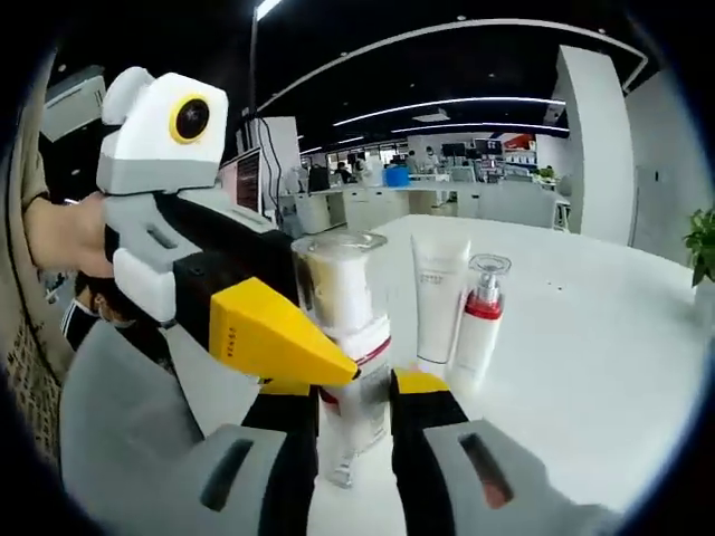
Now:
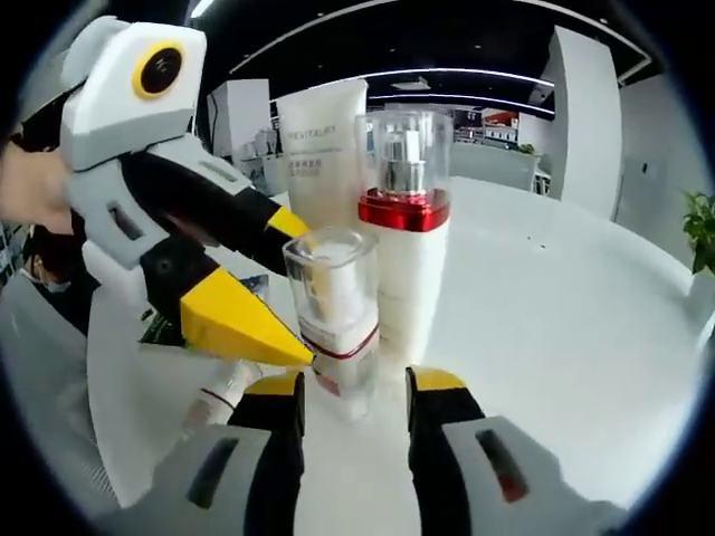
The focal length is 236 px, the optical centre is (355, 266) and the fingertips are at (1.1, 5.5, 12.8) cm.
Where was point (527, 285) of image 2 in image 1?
[546, 323]
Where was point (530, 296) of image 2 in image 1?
[547, 332]
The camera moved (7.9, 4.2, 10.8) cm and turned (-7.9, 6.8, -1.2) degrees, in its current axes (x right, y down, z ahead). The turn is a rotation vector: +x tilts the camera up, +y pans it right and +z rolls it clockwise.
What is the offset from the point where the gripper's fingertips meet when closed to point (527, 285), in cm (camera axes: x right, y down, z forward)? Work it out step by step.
Match in image 1: (546, 323)
Lens distortion: too large to triangulate
Estimated depth ≈ 23.2 cm
Right of the camera ≈ 21.1 cm
Down from the camera ≈ 2.3 cm
Offset = (right, down, depth) - fingertips = (21.1, 2.3, 23.2) - (1.1, 5.5, 12.8) = (20.0, -3.2, 10.4) cm
Is that point where the fingertips would close? no
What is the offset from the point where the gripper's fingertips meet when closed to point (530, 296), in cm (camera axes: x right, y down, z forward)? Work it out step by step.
Match in image 1: (547, 332)
Lens distortion: too large to triangulate
Estimated depth ≈ 21.5 cm
Right of the camera ≈ 20.1 cm
Down from the camera ≈ 3.4 cm
Offset = (right, down, depth) - fingertips = (20.1, 3.4, 21.5) - (1.1, 5.5, 12.8) = (19.0, -2.1, 8.7) cm
Is that point where the fingertips would close? no
